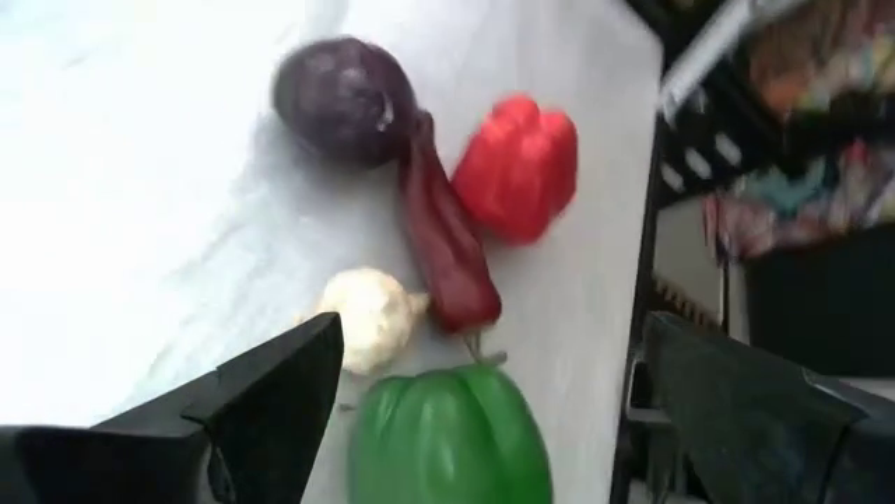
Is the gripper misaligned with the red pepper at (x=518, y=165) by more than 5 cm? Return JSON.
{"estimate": false}

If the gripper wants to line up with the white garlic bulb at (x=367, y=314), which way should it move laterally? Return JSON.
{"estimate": "left"}

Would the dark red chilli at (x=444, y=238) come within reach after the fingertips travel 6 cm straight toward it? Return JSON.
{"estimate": false}

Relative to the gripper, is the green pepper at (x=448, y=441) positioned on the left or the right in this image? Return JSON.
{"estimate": "left"}

